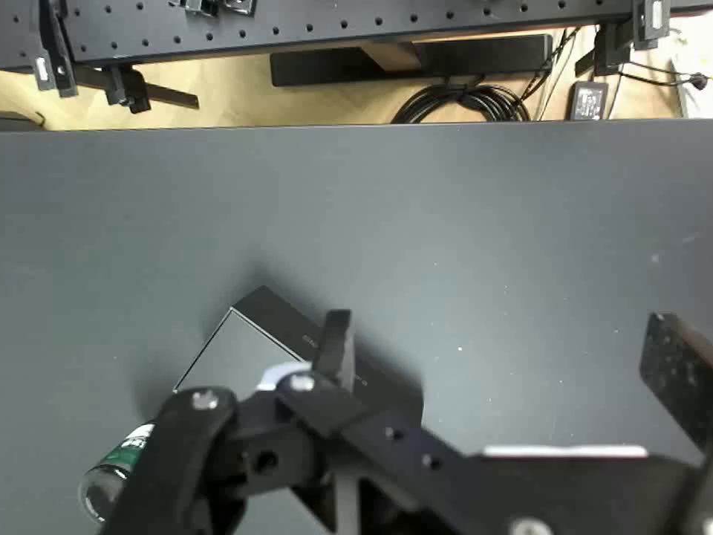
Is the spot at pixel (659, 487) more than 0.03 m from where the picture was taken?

Yep

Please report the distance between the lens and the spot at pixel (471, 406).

Approximately 0.534 m.

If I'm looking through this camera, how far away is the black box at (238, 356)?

Maybe 0.481 m.

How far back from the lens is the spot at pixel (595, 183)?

Roughly 0.467 m from the viewpoint.

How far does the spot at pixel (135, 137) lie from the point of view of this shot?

Its depth is about 0.539 m.

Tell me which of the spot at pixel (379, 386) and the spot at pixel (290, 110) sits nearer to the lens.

The spot at pixel (379, 386) is nearer.

